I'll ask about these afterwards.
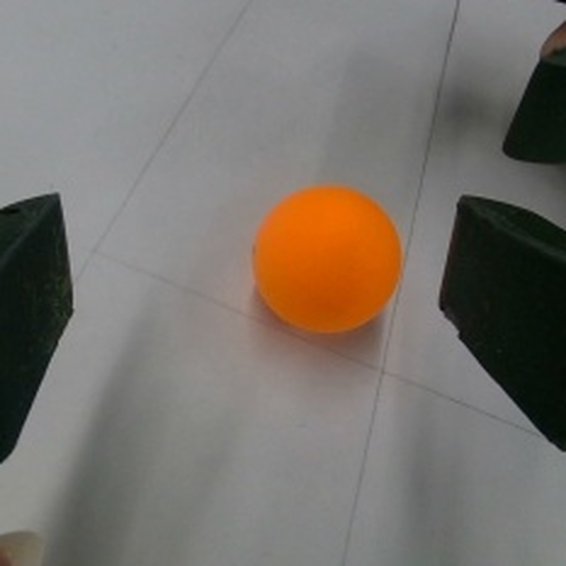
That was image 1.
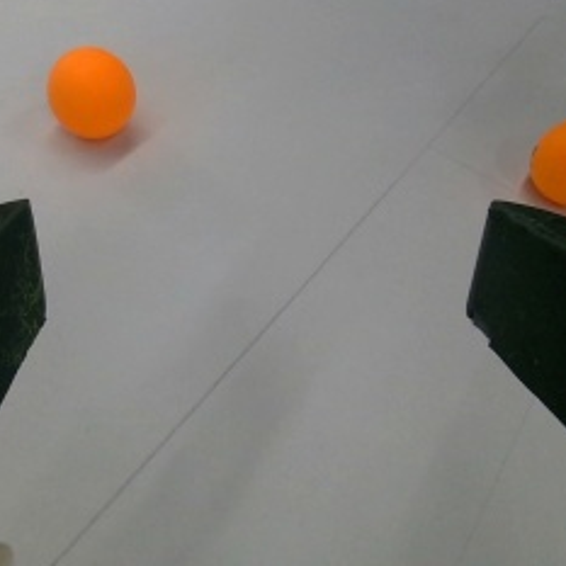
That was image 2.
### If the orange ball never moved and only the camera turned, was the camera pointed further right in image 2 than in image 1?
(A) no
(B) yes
B

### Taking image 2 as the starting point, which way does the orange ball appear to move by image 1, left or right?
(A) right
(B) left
A

